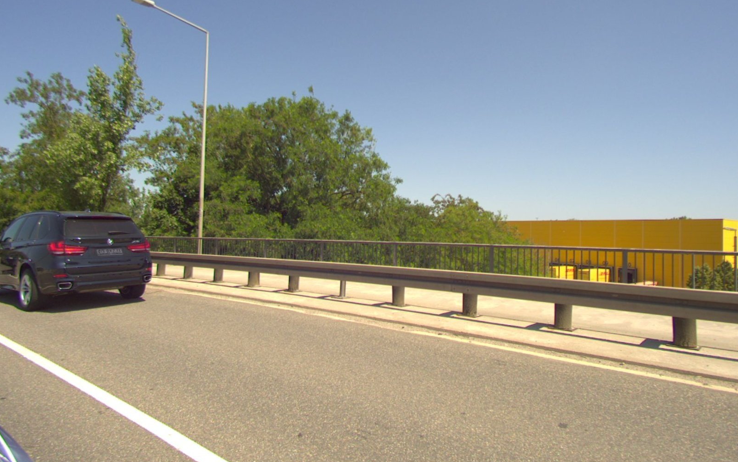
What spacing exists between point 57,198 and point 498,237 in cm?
2868

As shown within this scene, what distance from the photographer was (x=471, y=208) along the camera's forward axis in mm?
33840

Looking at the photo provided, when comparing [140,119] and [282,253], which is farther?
[140,119]

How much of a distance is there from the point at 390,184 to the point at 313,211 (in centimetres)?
618

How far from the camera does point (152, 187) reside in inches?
1034

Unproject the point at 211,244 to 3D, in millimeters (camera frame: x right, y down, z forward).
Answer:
(-5376, 430, 15726)

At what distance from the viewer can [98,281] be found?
732 cm

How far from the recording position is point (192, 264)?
11.1m

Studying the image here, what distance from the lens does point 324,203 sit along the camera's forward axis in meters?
20.6

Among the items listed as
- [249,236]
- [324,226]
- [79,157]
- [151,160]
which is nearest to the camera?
[249,236]

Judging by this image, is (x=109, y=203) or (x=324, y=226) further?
(x=109, y=203)

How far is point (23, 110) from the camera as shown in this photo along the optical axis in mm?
22578

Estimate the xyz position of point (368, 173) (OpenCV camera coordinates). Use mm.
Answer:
(-35, -2708, 22139)

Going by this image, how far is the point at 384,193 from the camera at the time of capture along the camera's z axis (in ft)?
72.6

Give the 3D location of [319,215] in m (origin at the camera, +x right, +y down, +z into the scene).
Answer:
(-2.00, -0.62, 18.56)

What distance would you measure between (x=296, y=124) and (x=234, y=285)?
1065 cm

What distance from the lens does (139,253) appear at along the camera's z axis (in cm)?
799

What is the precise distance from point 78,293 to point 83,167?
16.6 metres

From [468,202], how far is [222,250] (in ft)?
88.0

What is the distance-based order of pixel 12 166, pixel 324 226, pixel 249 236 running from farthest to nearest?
pixel 12 166 > pixel 324 226 > pixel 249 236

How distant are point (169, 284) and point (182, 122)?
905 inches

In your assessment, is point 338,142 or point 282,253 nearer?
point 282,253

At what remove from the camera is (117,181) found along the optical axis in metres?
22.9
